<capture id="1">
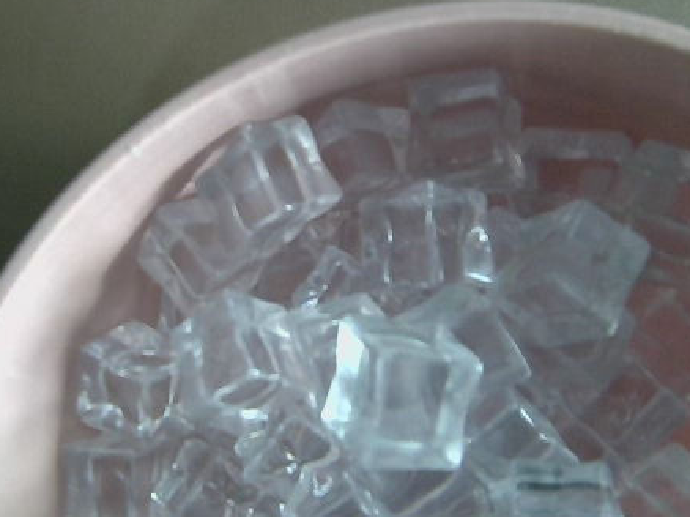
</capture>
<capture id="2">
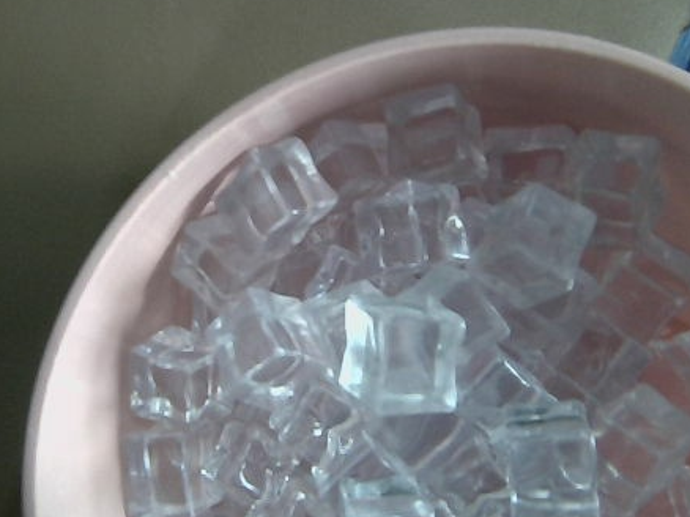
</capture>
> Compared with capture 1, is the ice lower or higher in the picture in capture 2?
lower
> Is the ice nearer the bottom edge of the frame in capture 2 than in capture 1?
yes
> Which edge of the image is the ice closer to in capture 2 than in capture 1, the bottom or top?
bottom
